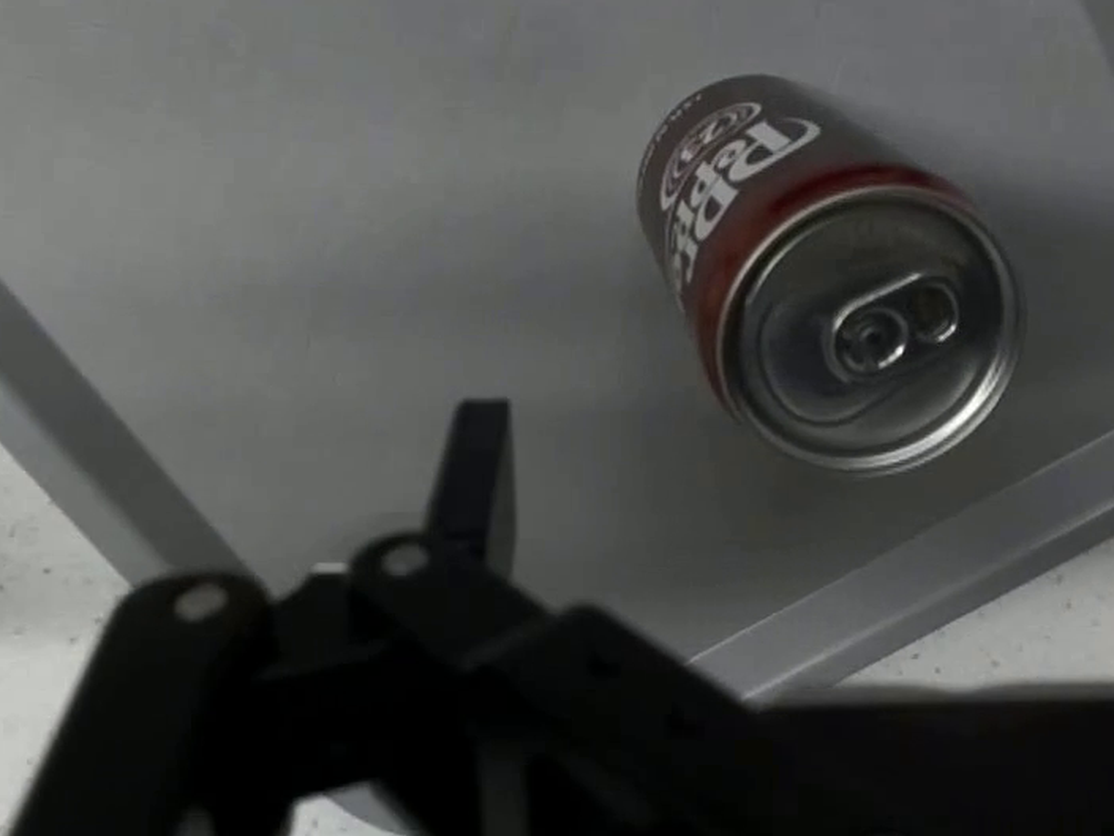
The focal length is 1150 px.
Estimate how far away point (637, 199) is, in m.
0.289
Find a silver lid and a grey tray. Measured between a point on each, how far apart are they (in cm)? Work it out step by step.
Silver lid: pixel (873, 320), depth ≈ 19.7 cm
Grey tray: pixel (261, 19), depth ≈ 27.1 cm
Gap in the image plane ≈ 14.4 cm
Depth gap = 27.1 - 19.7 = 7.4 cm
Distance = sqrt(gap in the image plane^2 + depth gap^2) = sqrt(14.4^2 + 7.4^2) = 16.2 cm
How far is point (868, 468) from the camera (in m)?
0.209
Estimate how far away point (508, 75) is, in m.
0.280
